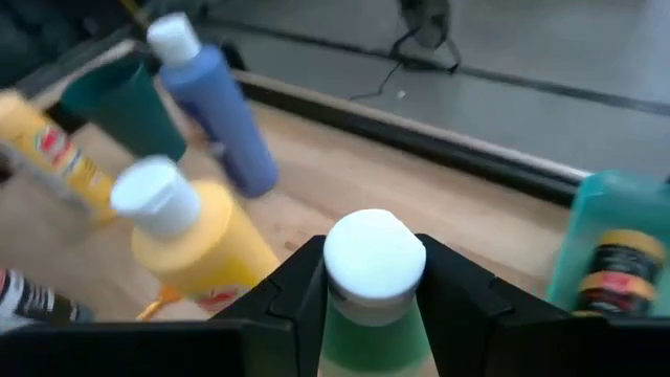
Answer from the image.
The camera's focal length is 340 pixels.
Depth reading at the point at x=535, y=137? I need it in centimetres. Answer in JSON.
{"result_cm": 140.5}
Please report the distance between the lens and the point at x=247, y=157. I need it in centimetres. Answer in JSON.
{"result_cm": 30.2}
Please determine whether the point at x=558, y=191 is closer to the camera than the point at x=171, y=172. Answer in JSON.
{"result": false}
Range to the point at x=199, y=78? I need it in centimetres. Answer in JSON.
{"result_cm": 24.1}
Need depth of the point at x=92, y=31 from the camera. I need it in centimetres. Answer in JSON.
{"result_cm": 283.6}
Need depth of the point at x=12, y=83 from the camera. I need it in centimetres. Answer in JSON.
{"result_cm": 263.6}
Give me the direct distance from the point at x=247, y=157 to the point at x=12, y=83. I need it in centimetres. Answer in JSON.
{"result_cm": 351.2}
